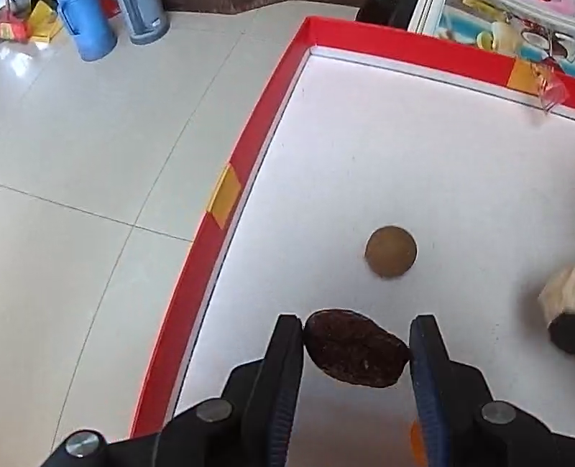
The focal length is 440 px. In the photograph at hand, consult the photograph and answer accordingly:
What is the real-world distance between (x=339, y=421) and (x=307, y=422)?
0.01 m

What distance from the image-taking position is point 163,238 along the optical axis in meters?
1.08

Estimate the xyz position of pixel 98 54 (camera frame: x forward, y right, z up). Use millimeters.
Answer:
(1444, -725, 645)

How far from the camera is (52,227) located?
3.706 feet

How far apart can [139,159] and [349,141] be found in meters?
1.09

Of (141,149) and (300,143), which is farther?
(141,149)

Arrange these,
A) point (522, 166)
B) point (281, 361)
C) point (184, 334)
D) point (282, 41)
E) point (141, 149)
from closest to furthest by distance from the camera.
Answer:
point (281, 361)
point (184, 334)
point (522, 166)
point (141, 149)
point (282, 41)

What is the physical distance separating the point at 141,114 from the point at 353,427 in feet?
4.26

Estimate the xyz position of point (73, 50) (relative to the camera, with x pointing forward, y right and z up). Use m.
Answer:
(1.509, -0.877, 0.705)

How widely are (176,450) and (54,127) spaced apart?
1.51 m

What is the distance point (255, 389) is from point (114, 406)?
96.5 centimetres

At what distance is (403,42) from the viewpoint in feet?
0.76

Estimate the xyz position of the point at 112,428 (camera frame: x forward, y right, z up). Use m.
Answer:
(0.873, -0.406, -0.434)

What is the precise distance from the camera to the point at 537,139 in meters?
0.22

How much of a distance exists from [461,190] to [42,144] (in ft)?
4.69

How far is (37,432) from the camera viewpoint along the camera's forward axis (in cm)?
87.4

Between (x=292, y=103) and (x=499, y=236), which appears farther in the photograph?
(x=292, y=103)

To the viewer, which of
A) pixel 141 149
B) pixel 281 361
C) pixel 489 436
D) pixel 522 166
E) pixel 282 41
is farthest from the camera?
pixel 282 41

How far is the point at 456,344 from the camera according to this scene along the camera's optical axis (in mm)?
173

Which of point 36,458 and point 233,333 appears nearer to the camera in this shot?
point 233,333

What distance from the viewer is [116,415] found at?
885 mm

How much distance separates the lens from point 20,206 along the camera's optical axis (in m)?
1.18

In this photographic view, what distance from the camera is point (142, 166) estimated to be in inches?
46.88
